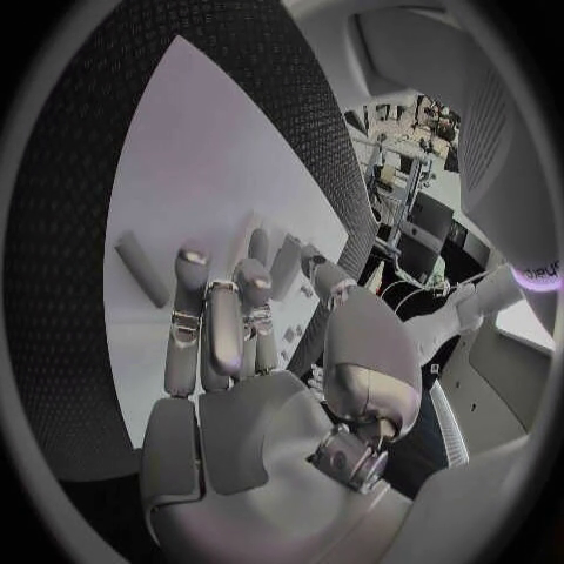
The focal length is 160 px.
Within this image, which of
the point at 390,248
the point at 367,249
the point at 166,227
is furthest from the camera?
the point at 390,248

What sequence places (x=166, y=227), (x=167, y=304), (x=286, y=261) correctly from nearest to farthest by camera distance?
1. (x=166, y=227)
2. (x=167, y=304)
3. (x=286, y=261)

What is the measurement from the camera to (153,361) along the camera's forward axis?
0.121 m

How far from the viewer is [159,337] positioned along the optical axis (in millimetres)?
119

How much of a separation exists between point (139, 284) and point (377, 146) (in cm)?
147.4

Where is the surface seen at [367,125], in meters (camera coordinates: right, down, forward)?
(1.118, -1.566, 1.426)

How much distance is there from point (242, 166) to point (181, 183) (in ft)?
0.165

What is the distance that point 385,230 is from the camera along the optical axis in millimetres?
1710

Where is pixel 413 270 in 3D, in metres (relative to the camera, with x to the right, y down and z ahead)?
(1.026, -0.063, 0.945)

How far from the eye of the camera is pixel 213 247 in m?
0.127

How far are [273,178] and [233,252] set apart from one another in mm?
69

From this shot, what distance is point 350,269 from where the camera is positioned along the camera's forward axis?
1.547ft

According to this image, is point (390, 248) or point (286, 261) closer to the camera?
point (286, 261)

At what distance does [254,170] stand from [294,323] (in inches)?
9.50

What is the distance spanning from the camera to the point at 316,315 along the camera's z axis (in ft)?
1.338

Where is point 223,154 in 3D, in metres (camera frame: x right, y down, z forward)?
(-0.040, -0.076, 0.101)

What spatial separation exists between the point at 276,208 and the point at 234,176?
57 mm

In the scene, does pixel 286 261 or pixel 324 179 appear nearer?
pixel 286 261

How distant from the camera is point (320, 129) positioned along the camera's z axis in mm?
154

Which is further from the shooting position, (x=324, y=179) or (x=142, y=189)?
(x=324, y=179)

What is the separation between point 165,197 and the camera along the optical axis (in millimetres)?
86

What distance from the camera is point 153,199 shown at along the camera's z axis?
80 mm
